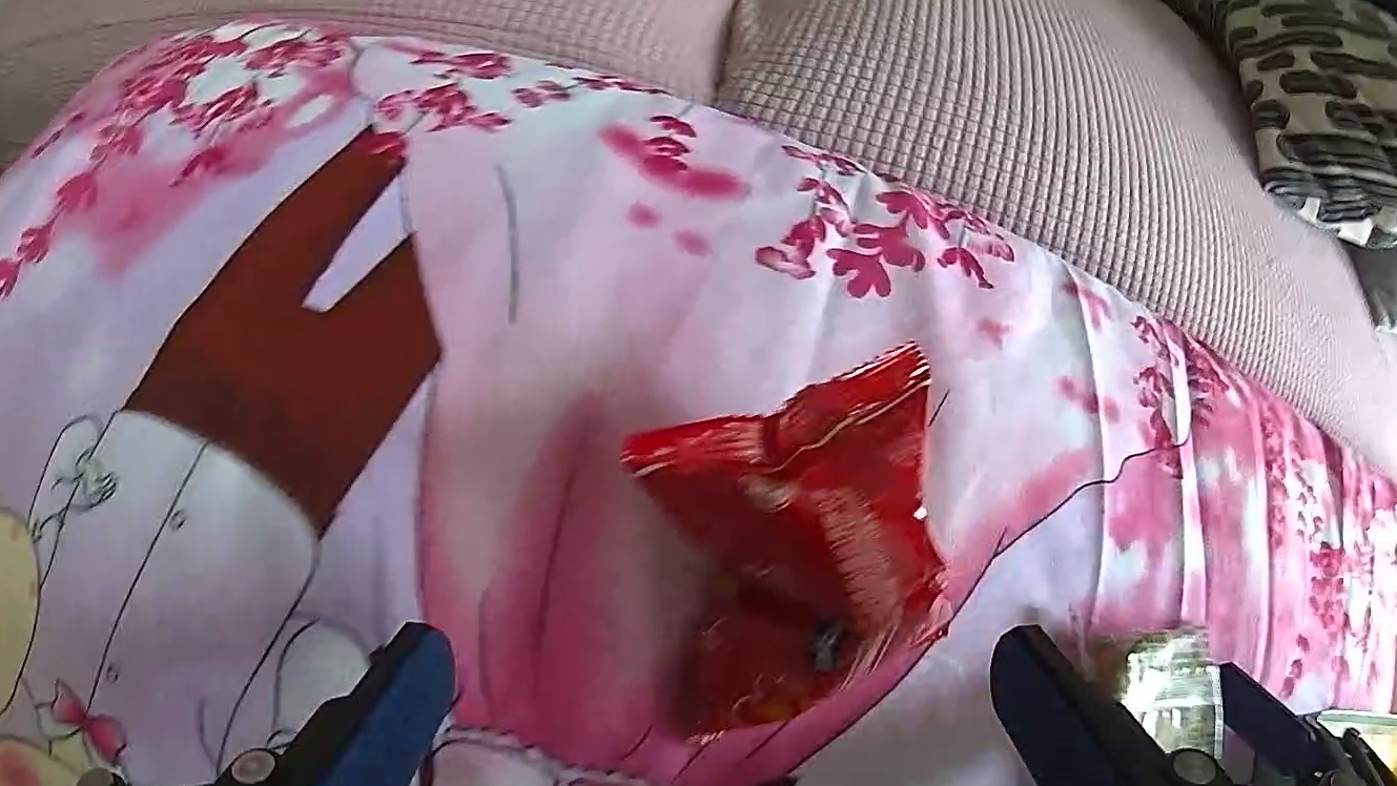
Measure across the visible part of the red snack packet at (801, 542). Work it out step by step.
True span ~ 5.5 cm
Edges: (775, 411), (832, 689)
Apparent span = sqrt((832 - 775)**2 + (689 - 411)**2) = 284 px
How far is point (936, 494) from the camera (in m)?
0.17
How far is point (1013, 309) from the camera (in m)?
0.21
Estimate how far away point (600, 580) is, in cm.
14.2
